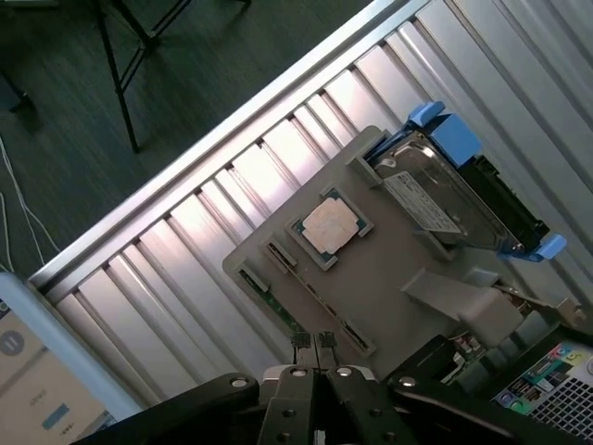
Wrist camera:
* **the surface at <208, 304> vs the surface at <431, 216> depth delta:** 7.2 cm
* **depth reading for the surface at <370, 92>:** 36.8 cm
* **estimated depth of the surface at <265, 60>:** 116.5 cm
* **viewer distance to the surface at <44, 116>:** 117.0 cm
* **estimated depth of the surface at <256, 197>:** 36.9 cm
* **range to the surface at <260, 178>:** 36.6 cm
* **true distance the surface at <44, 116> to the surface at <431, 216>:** 131.8 cm
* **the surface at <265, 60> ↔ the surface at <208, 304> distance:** 100.5 cm
